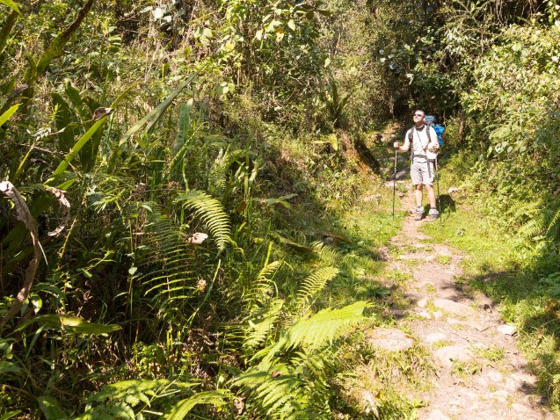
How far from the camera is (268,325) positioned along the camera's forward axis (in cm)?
290

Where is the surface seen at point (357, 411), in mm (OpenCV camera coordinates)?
(565, 1469, 2969)

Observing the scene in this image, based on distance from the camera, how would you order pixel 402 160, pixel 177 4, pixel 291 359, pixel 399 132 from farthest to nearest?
1. pixel 399 132
2. pixel 402 160
3. pixel 177 4
4. pixel 291 359

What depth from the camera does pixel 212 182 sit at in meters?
4.15

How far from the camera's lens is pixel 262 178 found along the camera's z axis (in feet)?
22.6

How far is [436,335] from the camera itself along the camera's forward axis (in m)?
4.22

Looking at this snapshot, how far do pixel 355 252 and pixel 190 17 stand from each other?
584cm

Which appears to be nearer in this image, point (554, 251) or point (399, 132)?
point (554, 251)

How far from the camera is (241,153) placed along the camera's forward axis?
5.06 m

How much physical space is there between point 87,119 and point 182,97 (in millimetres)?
2985

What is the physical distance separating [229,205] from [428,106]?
12.2 meters

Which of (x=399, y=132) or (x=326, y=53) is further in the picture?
(x=399, y=132)

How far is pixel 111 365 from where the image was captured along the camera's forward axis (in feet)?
8.24

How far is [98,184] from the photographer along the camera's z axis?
255 cm

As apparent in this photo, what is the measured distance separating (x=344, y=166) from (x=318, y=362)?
24.1 ft

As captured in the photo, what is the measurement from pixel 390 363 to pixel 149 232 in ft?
7.48

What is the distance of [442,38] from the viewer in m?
12.2

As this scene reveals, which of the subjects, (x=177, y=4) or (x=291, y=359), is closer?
(x=291, y=359)

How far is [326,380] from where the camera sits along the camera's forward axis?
308 cm

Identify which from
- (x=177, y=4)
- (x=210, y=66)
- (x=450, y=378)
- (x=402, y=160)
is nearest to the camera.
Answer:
(x=450, y=378)

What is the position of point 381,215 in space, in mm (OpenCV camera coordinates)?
(2122, 119, 8457)

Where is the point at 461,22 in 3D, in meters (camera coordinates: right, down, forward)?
(4.82, -4.97, 10.71)

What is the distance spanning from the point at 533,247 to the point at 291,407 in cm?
527
